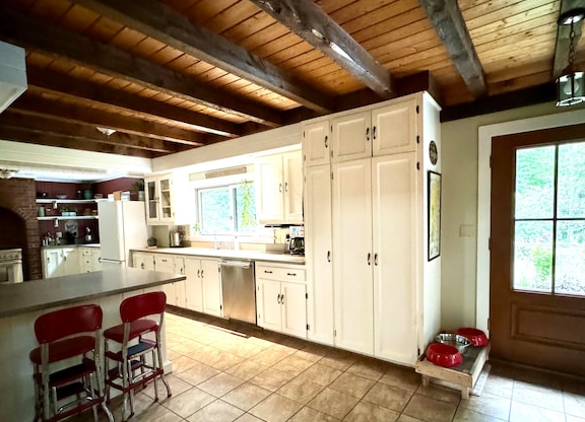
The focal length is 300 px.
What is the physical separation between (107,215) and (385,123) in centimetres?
488

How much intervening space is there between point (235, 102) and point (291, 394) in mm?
2589

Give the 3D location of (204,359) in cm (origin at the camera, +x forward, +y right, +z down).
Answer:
(299, -87, 149)

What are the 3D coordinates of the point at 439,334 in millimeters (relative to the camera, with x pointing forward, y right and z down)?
(2751, 1398, 1175)

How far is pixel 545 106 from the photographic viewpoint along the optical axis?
2465 millimetres

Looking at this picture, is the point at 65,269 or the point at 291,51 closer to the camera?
the point at 291,51

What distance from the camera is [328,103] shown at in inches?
114

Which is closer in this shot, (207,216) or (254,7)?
(254,7)

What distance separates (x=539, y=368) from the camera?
247cm

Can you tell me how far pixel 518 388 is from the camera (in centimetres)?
225

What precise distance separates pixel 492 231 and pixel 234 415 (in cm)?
264

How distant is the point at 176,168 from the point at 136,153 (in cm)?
72

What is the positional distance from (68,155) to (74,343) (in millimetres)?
3147

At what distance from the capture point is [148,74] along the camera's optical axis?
2.21 metres

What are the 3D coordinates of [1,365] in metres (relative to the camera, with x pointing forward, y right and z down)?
(1.96, -1.84, 0.99)

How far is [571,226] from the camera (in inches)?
93.0

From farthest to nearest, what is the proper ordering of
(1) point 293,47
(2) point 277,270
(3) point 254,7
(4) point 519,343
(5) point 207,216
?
(5) point 207,216
(2) point 277,270
(4) point 519,343
(1) point 293,47
(3) point 254,7

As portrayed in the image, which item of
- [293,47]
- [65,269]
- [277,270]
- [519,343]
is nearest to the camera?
[293,47]

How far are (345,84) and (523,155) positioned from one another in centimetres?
168

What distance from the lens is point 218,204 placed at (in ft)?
16.6

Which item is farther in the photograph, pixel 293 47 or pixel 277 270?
pixel 277 270

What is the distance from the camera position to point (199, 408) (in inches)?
87.0

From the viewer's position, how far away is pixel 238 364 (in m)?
2.86
